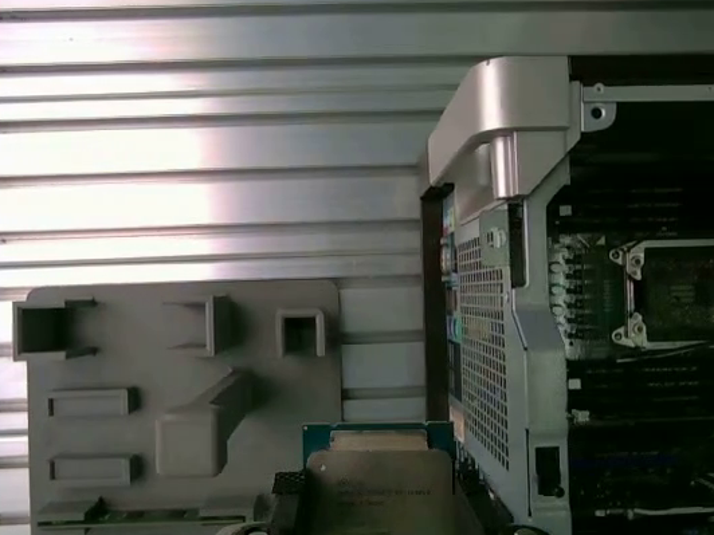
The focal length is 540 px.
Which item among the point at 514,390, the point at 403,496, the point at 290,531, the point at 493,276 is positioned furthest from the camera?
the point at 493,276

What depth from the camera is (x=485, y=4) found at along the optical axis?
0.40 m

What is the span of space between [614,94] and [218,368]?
0.29m

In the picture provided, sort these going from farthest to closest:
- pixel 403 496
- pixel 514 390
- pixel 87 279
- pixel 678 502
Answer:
pixel 87 279 → pixel 678 502 → pixel 514 390 → pixel 403 496

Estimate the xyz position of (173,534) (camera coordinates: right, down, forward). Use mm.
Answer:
(-128, 186, 360)

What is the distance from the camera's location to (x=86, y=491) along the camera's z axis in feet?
1.18

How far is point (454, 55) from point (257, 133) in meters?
0.15

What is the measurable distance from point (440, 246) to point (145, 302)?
208 mm

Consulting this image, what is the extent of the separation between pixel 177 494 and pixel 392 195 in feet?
0.85

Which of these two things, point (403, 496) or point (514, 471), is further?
point (514, 471)

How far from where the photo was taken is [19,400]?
370 mm

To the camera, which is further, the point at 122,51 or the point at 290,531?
the point at 122,51

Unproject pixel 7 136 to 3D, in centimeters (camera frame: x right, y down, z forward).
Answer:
(-25.0, -9.4, 37.7)

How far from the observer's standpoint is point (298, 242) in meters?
0.38

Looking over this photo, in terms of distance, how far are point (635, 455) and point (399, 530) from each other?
0.929ft

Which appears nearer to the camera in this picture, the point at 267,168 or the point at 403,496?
the point at 403,496

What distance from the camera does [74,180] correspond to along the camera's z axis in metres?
0.38

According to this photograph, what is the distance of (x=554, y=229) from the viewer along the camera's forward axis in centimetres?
36.6

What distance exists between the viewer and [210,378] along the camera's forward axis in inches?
14.47

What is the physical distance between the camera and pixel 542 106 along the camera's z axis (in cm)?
21.7

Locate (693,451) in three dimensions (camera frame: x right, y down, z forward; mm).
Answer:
(233, 127, 365)

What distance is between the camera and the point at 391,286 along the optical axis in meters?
0.38

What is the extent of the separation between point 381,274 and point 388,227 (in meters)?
0.03
